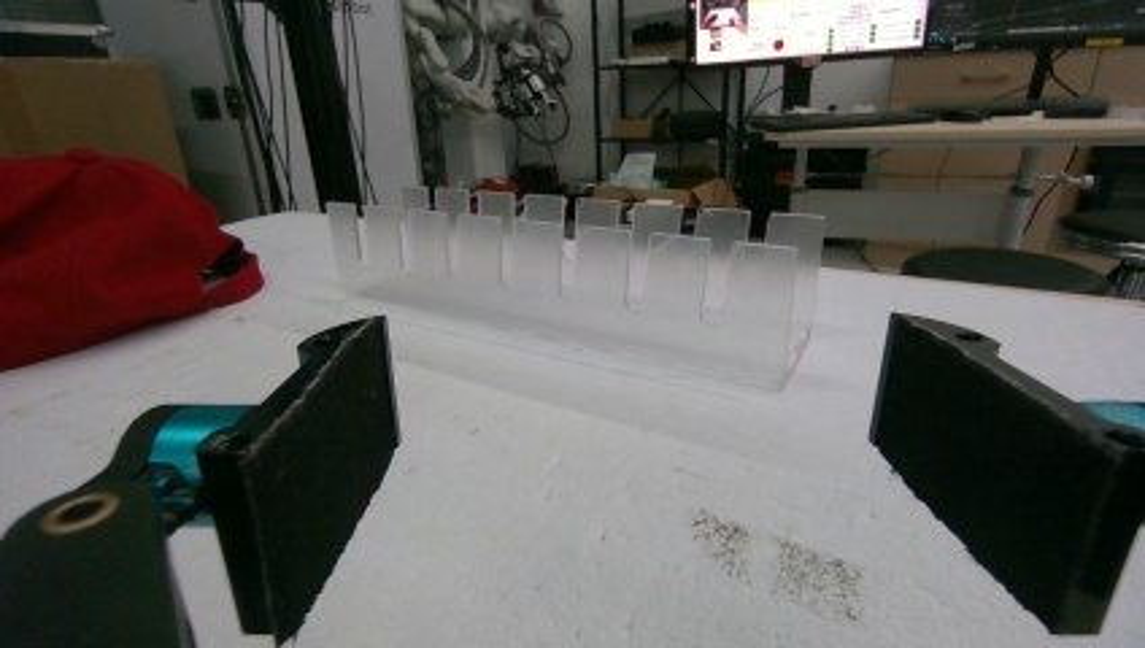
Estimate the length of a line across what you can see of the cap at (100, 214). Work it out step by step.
Actual size ≈ 11.9 cm
Endpoints: (82, 151), (134, 330)
Size in pixels = √((134 − 82)² + (330 − 151)²) = 186 px
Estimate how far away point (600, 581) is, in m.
0.170
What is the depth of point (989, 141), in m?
1.240
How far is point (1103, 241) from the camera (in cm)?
122.8
